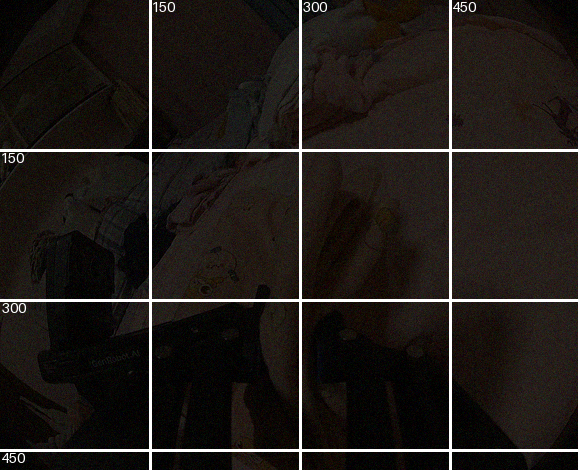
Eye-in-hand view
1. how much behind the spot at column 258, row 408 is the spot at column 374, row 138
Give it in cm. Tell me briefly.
22.4cm farther.
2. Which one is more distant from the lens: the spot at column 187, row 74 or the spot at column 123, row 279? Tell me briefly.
My answer is the spot at column 187, row 74.
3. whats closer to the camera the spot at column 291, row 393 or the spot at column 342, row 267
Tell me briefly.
The spot at column 291, row 393.
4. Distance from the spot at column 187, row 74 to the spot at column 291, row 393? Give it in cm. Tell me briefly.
I get 161.1cm.
